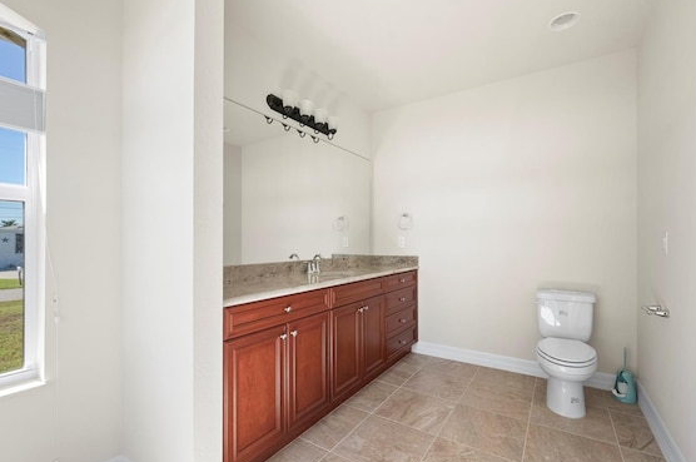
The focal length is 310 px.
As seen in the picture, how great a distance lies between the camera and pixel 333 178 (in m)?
3.05

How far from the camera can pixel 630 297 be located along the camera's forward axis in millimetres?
2238

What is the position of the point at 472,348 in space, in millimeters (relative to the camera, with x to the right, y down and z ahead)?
(1192, 1127, 2840)

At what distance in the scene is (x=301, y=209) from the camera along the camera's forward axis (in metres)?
2.71

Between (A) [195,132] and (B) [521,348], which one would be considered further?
(B) [521,348]

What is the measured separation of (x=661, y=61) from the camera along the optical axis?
1.79 m

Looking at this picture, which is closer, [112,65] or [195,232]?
[195,232]

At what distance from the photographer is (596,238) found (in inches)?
93.0

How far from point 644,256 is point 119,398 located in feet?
10.9

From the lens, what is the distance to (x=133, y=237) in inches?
60.9

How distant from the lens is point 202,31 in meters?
1.36

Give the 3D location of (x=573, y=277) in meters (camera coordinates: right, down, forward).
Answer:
(1.86, 0.39, 2.43)

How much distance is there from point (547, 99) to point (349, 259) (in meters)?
2.27

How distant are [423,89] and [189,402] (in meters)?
3.01

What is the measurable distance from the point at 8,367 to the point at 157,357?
1.91 ft

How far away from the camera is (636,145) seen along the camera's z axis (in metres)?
2.26

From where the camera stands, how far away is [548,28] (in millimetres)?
2108

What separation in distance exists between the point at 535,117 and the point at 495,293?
62.6 inches

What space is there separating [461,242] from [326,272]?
133 cm

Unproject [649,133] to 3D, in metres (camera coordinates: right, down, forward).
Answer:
(2.00, -0.64, 1.99)

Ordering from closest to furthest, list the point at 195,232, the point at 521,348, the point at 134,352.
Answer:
1. the point at 195,232
2. the point at 134,352
3. the point at 521,348

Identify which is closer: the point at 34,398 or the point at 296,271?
the point at 34,398

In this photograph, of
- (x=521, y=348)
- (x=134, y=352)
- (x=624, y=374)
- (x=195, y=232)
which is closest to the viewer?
(x=195, y=232)
